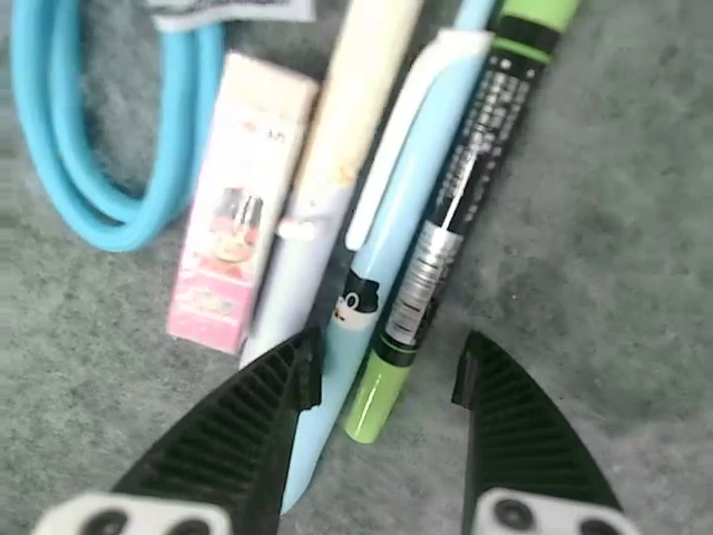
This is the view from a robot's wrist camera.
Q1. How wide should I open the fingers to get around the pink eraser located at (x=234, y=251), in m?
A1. About 0.016 m.

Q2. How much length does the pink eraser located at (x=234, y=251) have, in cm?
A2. I'd say 5.9 cm.

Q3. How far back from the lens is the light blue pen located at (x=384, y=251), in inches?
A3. It's 4.4 in away.

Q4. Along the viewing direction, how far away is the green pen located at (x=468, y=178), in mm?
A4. Its depth is about 105 mm.

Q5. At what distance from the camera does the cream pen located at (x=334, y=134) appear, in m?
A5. 0.097 m or so.

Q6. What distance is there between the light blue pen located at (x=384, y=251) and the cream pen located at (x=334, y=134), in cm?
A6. Somewhere around 2.8 cm.

